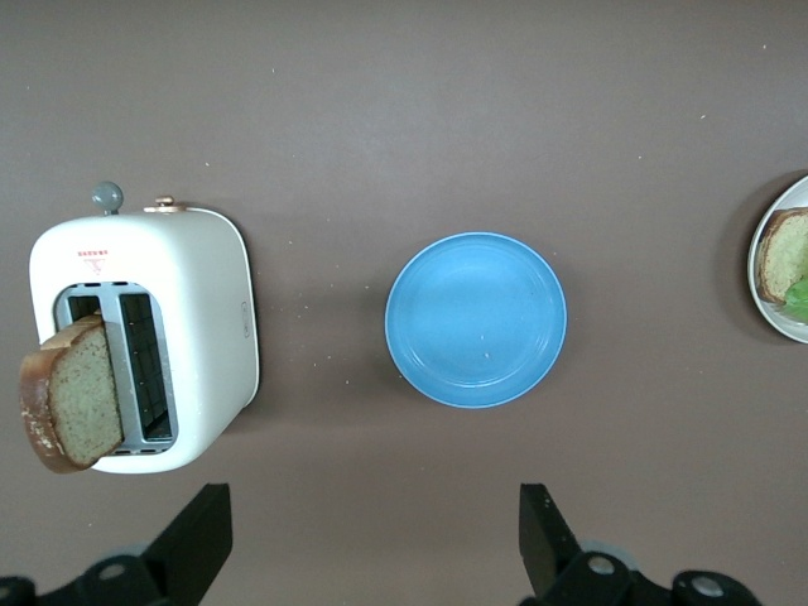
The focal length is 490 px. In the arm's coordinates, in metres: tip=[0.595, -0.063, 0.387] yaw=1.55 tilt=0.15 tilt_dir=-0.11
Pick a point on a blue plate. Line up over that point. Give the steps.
Blue plate: at (475, 318)
Going straight down, the gripper lands at: (403, 282)
Error right in the picture ≈ 0.080 m
Error up in the picture ≈ -0.045 m
Picture right, in the arm's axes = (cos(yaw), sin(yaw)) = (cos(1.55), sin(1.55)) = (0.021, 1.000)
Picture up, in the arm's axes = (-sin(yaw), cos(yaw)) = (-1.000, 0.021)
Move = error right × picture right + error up × picture up = 0.080 × (0.021, 1.000) + (-0.045) × (-1.000, 0.021) = (0.047, 0.079) m
New position = tip + move = (0.595, -0.063) + (0.047, 0.079) = (0.642, 0.016) m
Length of the move = √(0.047² + 0.079²) = 0.092 m
Already lined up (within 0.02 m)? 0.092 ≥ 0.02, so no
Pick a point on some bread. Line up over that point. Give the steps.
Bread: at (68, 398)
Going straight down, the gripper lands at: (403, 282)
Error right in the picture ≈ -0.242 m
Error up in the picture ≈ -0.046 m
Picture right, in the arm's axes = (cos(yaw), sin(yaw)) = (cos(1.55), sin(1.55)) = (0.021, 1.000)
Picture up, in the arm's axes = (-sin(yaw), cos(yaw)) = (-1.000, 0.021)
Move = error right × picture right + error up × picture up = -0.242 × (0.021, 1.000) + (-0.046) × (-1.000, 0.021) = (0.041, -0.243) m
New position = tip + move = (0.595, -0.063) + (0.041, -0.243) = (0.636, -0.306) m
Length of the move = √(0.041² + (-0.243)²) = 0.246 m
Already lined up (within 0.02 m)? 0.246 ≥ 0.02, so no
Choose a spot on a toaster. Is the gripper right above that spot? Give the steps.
Toaster: at (160, 270)
Going straight down, the gripper lands at: (403, 282)
Error right in the picture ≈ -0.189 m
Error up in the picture ≈ 0.039 m
Picture right, in the arm's axes = (cos(yaw), sin(yaw)) = (cos(1.55), sin(1.55)) = (0.021, 1.000)
Picture up, in the arm's axes = (-sin(yaw), cos(yaw)) = (-1.000, 0.021)
Move = error right × picture right + error up × picture up = -0.189 × (0.021, 1.000) + 0.039 × (-1.000, 0.021) = (-0.043, -0.188) m
New position = tip + move = (0.595, -0.063) + (-0.043, -0.188) = (0.552, -0.251) m
Length of the move = √((-0.043)² + (-0.188)²) = 0.193 m
Lined up (within 0.02 m)? 0.193 ≥ 0.02, so no
